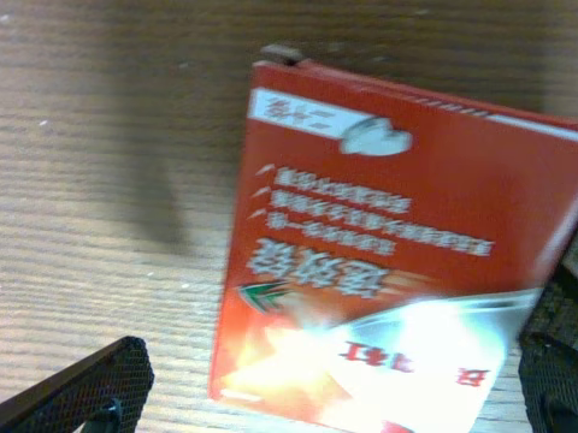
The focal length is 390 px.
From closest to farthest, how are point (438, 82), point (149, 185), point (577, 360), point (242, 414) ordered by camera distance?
1. point (577, 360)
2. point (438, 82)
3. point (149, 185)
4. point (242, 414)

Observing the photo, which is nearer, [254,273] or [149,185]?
[254,273]

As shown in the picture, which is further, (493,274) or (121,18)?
(121,18)

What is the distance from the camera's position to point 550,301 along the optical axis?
0.357ft

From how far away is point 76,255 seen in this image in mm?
132

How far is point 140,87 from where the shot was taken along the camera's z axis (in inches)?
4.30

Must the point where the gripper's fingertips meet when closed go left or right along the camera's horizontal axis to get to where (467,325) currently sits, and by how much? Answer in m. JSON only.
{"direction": "right", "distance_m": 0.033}

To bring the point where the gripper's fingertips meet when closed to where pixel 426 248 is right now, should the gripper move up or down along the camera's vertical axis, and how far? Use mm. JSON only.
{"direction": "up", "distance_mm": 27}

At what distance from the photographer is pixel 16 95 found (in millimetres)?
116

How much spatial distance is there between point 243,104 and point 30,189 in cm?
7.2

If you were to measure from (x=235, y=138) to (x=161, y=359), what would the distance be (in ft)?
0.28

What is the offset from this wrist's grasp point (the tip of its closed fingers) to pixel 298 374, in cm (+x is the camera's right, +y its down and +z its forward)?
(-0.6, 0.6, 0.4)

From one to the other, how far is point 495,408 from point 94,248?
14.6cm

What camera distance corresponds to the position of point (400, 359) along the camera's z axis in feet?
0.30

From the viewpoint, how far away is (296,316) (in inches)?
3.62

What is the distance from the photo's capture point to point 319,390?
99 millimetres

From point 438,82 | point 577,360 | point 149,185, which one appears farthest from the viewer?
point 149,185

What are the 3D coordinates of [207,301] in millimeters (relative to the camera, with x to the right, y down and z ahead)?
(-26, 28, 131)

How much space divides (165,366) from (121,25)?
0.11m

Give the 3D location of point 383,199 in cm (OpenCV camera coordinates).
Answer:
(1.9, -0.4, 7.8)

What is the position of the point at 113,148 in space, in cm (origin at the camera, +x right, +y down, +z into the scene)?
(-5.0, -2.0, 11.7)

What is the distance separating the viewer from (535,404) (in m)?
0.08

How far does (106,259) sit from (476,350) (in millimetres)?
112

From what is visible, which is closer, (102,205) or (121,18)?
(121,18)

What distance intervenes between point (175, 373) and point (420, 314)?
3.83 inches

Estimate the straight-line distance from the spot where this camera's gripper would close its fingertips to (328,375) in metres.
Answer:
0.007

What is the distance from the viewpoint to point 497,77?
0.09m
